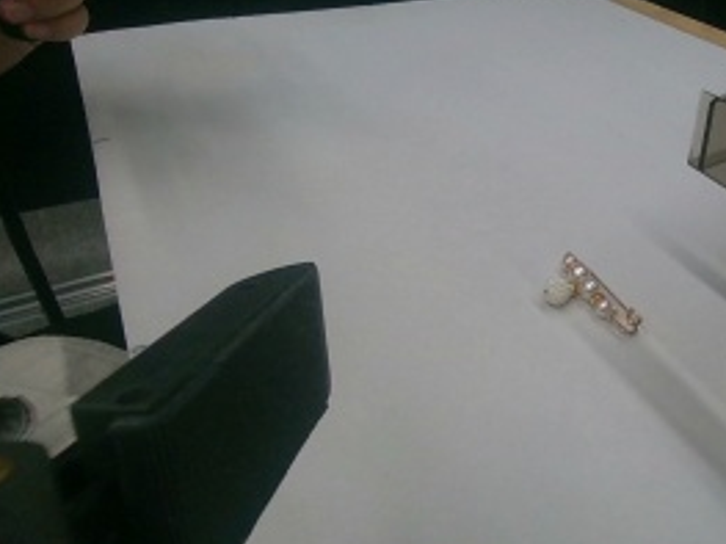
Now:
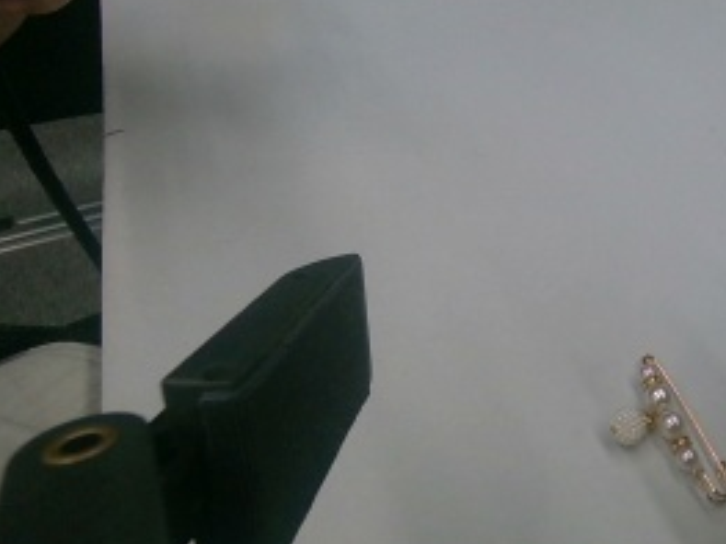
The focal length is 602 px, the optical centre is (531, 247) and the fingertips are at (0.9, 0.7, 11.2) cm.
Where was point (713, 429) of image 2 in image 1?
[621, 290]
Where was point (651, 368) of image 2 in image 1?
[572, 257]
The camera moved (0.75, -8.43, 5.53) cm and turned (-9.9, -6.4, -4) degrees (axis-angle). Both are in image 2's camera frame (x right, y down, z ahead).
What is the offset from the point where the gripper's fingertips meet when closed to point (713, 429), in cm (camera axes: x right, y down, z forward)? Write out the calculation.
Match in image 1: (621, 290)
Lens distortion: small
Corrected for the turn = (621, 290) rotated by (9.9, 6.4, 4) degrees = (692, 194)
Parallax in y = 194 − 429 = -235 px
Pixels from centre = 194 − 247 = -53 px
Depth = (focal length × move down − pixels from centre × move ahead) / parallax = (602 × (-8.43) − (-53) × 5.53) / (-235) = (-5074.86 − (-293.09)) / (-235) = -4781.77 / (-235) = 20.3 cm
Right of the camera = (x − centre x) × depth / focal length = (713 − 531) × 20.3 / 602 = 6.1 cm
Down from the camera = (y − centre y) × depth / focal length = (429 − 247) × 20.3 / 602 = 6.1 cm
From the fingertips = (right, down, depth) − fingertips = (6.1, 6.1, 20.3) − (0.9, 0.7, 11.2) = (5.2, 5.4, 9.1) cm
Would closing now pinch that exact spot? no
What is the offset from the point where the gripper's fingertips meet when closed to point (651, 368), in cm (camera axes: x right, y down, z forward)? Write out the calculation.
Match in image 1: (572, 257)
Lens distortion: small
Corrected for the turn = (572, 257) rotated by (9.9, 6.4, 4) degrees = (644, 157)
Parallax in y = 157 − 368 = -211 px
Pixels from centre = 157 − 247 = -90 px
Depth = (focal length × move down − pixels from centre × move ahead) / parallax = (602 × (-8.43) − (-90) × 5.53) / (-211) = (-5074.86 − (-497.7)) / (-211) = -4577.16 / (-211) = 21.7 cm
Right of the camera = (x − centre x) × depth / focal length = (651 − 531) × 21.7 / 602 = 4.3 cm
Down from the camera = (y − centre y) × depth / focal length = (368 − 247) × 21.7 / 602 = 4.4 cm
From the fingertips = (right, down, depth) − fingertips = (4.3, 4.4, 21.7) − (0.9, 0.7, 11.2) = (3.4, 3.7, 10.5) cm
Would closing now pinch that exact spot? no
